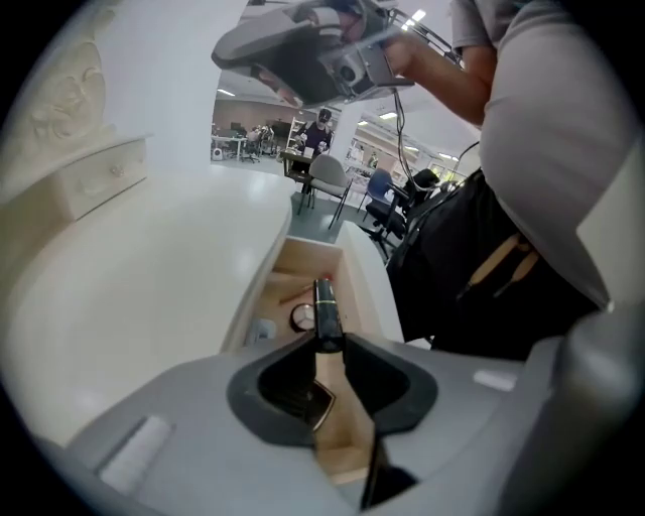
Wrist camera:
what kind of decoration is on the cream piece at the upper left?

It has a raised, carved floral-looking relief.

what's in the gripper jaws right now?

a black cosmetic tube

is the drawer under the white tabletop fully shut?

no, it's open

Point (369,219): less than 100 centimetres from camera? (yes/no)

no

